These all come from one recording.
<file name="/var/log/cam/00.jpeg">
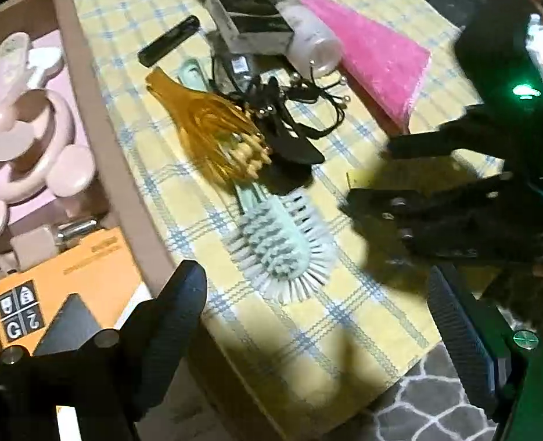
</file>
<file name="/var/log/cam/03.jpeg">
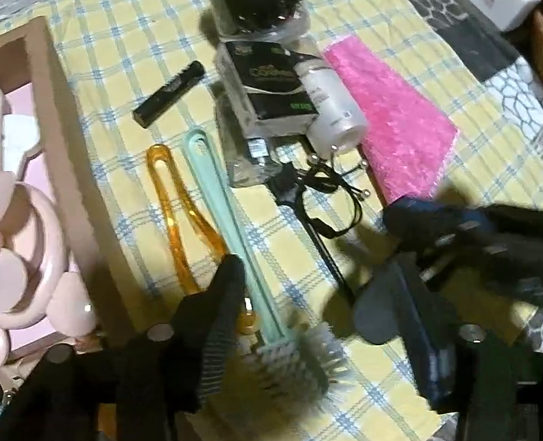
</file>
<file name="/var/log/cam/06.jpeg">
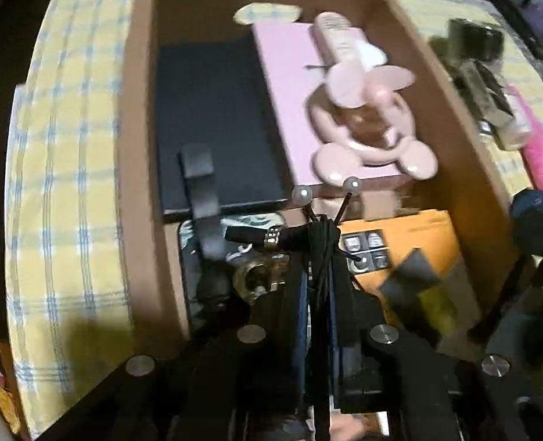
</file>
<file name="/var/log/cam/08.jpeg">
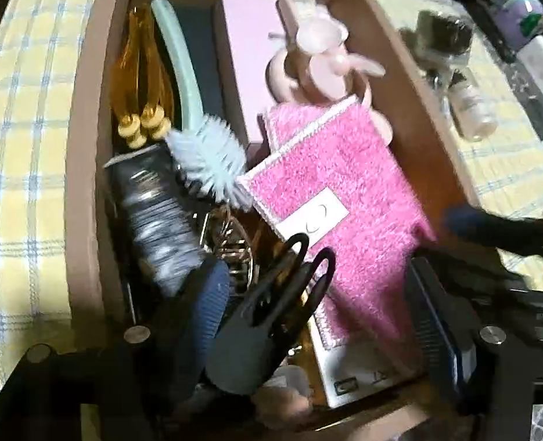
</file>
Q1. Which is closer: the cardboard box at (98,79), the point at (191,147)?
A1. the cardboard box at (98,79)

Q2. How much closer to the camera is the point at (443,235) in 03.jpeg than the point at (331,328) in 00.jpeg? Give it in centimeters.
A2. 5.5 centimeters

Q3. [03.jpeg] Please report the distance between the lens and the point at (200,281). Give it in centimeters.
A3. 23.2 centimeters

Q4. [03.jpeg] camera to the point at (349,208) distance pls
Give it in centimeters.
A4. 27.0 centimeters

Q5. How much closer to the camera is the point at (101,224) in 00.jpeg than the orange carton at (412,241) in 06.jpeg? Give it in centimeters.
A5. 3.5 centimeters

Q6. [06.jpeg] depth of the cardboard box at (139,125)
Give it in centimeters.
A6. 17.1 centimeters

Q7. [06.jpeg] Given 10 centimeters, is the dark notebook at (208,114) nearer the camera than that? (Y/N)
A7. N

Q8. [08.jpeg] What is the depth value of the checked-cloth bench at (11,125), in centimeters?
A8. 20.9 centimeters

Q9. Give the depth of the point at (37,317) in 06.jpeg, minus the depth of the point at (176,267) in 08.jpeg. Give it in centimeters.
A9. 6.0 centimeters

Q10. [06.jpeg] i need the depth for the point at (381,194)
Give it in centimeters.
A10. 24.6 centimeters

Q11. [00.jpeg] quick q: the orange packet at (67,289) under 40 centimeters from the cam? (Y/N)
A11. Y

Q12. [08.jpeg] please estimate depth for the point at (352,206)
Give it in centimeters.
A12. 20.9 centimeters

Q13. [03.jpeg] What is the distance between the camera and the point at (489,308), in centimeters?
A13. 25.9 centimeters

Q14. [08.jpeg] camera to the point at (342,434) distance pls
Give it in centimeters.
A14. 13.1 centimeters

